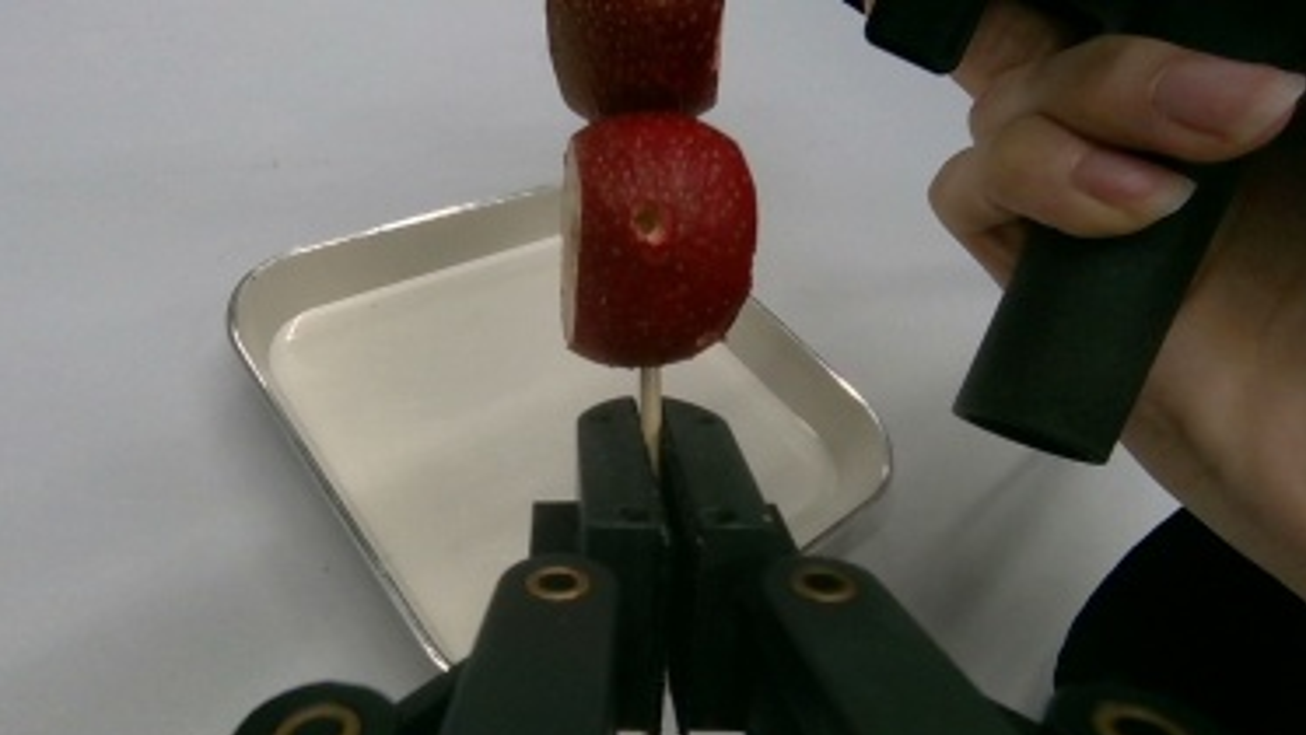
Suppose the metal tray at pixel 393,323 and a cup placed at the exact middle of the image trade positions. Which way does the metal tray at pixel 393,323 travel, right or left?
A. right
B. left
A
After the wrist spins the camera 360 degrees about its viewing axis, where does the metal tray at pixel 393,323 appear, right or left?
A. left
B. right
A
